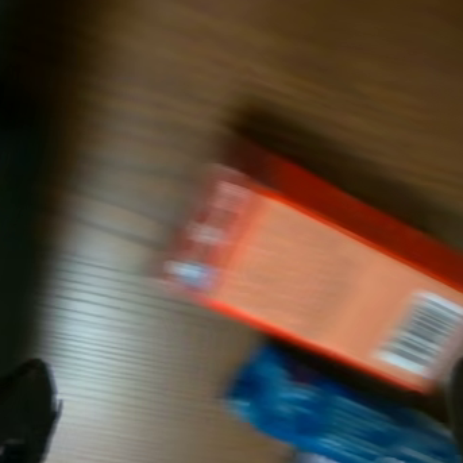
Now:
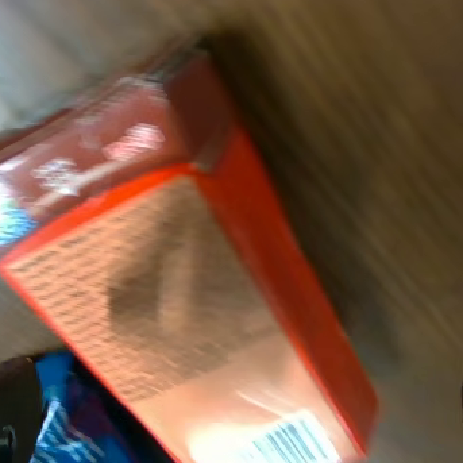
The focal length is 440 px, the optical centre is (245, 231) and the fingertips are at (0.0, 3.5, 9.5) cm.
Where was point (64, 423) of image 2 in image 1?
[290, 379]
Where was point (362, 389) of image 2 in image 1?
[461, 264]
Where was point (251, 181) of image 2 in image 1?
[297, 180]
